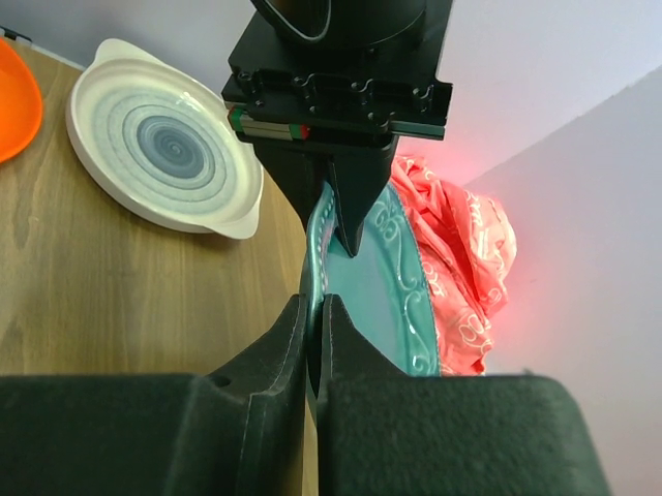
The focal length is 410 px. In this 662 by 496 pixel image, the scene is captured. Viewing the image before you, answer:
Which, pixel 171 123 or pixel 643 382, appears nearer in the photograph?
pixel 171 123

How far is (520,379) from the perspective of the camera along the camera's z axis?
1.30 inches

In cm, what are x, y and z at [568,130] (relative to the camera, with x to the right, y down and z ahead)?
(37.9, -19.3, 64.9)

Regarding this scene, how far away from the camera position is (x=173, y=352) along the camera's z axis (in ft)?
1.03

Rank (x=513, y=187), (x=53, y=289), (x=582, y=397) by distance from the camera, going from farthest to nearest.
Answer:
(x=513, y=187) > (x=582, y=397) > (x=53, y=289)

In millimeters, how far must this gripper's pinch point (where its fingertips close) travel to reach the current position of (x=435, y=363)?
175

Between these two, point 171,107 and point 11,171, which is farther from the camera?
point 171,107

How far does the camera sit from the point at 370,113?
132 millimetres

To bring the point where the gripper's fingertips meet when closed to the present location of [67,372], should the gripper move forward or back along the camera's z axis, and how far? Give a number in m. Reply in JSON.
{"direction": "forward", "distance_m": 0.108}

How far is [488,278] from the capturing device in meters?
0.55

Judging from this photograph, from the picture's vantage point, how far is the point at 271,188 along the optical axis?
1.585 ft

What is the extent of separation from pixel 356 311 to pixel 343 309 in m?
0.09

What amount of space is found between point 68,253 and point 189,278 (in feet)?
0.31

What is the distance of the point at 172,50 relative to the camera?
413 mm

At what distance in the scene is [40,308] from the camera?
0.26 metres

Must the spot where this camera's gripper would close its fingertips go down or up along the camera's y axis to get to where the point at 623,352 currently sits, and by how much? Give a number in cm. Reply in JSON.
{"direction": "down", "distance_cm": 12.0}

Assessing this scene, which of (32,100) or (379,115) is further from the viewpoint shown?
(32,100)

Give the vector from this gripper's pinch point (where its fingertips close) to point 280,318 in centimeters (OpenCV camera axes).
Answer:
(-0.9, 0.0, -3.2)

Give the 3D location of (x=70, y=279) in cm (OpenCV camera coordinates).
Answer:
(-18.5, 2.1, 28.2)

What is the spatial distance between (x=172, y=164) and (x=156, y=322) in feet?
0.50

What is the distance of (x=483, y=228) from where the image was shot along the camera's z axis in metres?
0.56

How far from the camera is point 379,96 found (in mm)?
134

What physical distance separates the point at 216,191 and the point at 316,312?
306 millimetres

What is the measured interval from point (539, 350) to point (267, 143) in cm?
61.0

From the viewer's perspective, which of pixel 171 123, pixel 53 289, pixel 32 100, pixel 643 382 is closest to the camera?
pixel 53 289

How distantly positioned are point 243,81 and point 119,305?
0.23 m

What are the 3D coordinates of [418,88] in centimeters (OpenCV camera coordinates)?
(2.7, -5.1, 12.7)
